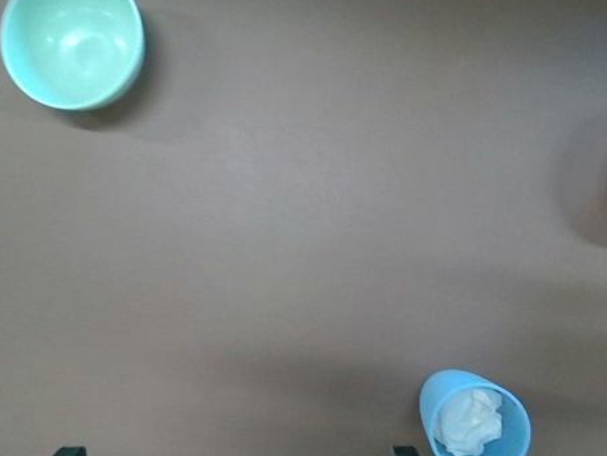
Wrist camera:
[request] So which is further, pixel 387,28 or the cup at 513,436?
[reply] pixel 387,28
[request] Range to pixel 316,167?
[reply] 51.6cm
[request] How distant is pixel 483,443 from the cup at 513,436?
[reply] 2.6cm
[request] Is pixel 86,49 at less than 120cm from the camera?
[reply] yes
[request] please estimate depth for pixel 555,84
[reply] 51.4cm
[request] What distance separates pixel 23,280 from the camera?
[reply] 51.9cm
